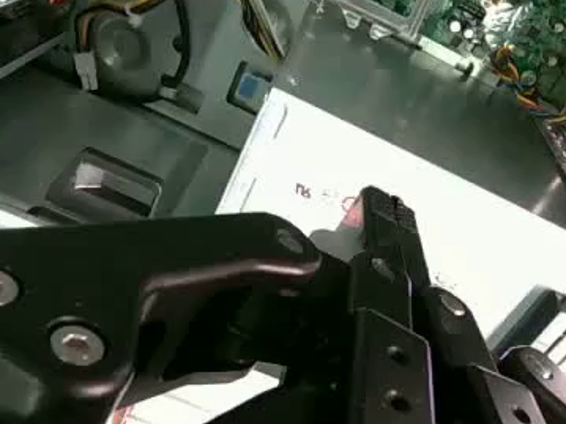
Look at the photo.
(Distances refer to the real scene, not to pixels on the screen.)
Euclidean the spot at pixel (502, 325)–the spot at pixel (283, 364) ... 5.7 in
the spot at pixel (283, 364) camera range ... 4.4 in
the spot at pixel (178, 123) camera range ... 14.6 in
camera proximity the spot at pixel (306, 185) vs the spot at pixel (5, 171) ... the spot at pixel (306, 185)
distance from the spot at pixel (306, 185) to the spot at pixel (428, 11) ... 5.7 in
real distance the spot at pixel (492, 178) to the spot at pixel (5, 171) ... 7.9 in
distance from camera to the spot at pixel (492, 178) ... 8.5 in
